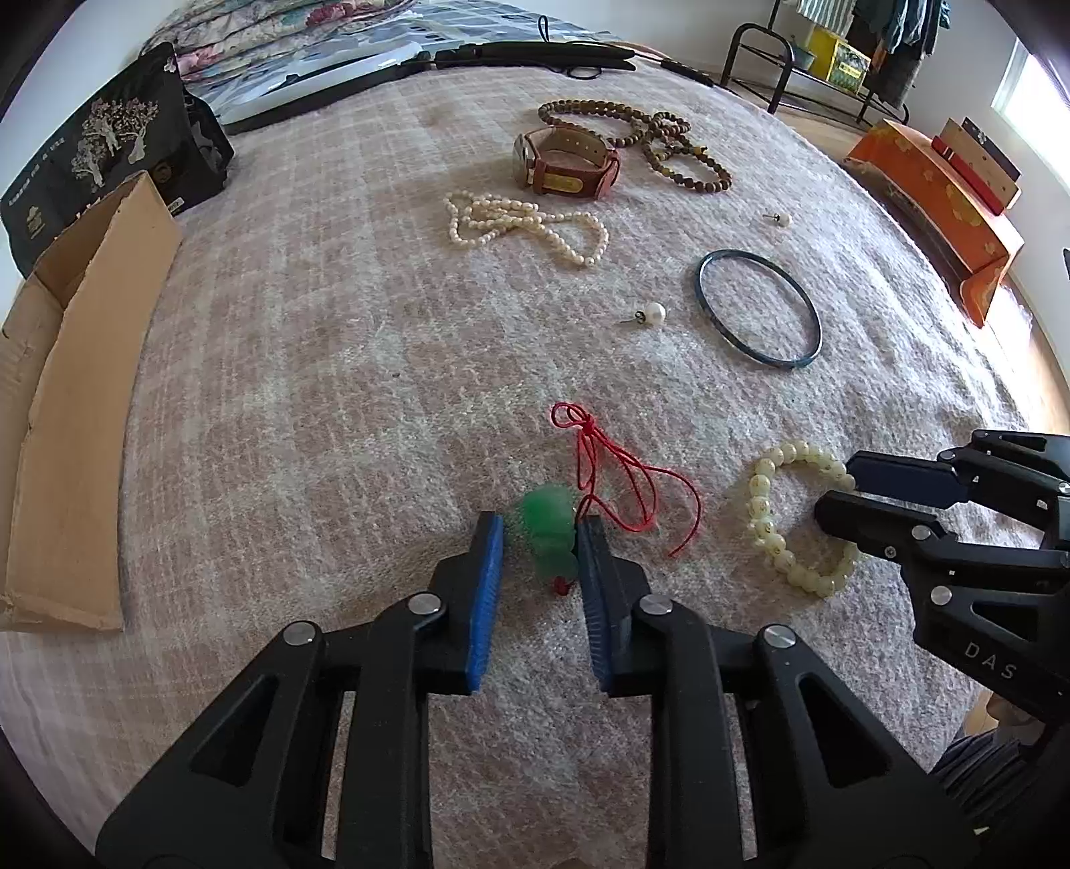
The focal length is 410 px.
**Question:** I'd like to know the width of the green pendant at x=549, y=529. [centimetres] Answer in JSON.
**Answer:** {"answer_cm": 1.4}

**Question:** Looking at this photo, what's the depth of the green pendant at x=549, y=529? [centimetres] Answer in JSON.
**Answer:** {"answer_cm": 11.3}

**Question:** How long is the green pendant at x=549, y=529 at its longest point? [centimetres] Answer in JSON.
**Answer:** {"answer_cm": 2.8}

